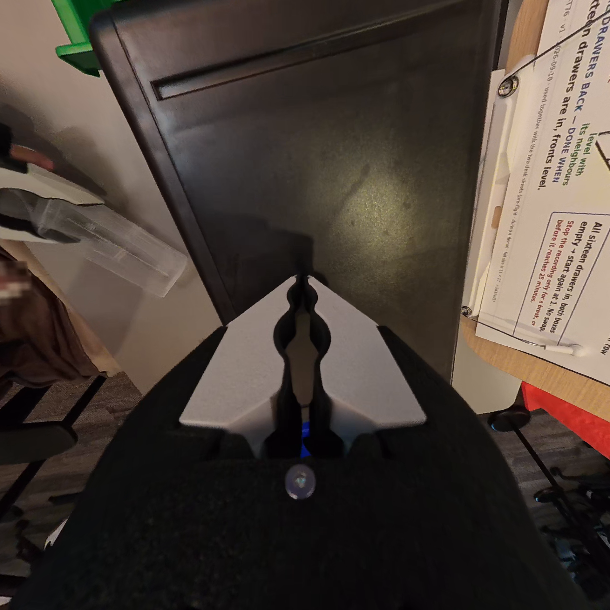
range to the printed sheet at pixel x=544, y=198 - 198 mm
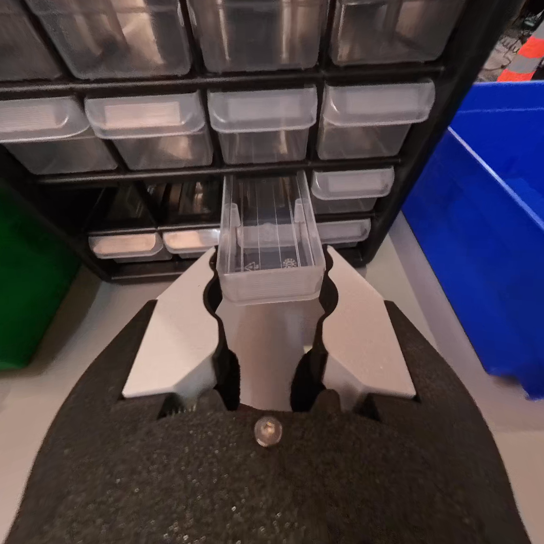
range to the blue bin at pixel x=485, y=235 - 169 mm
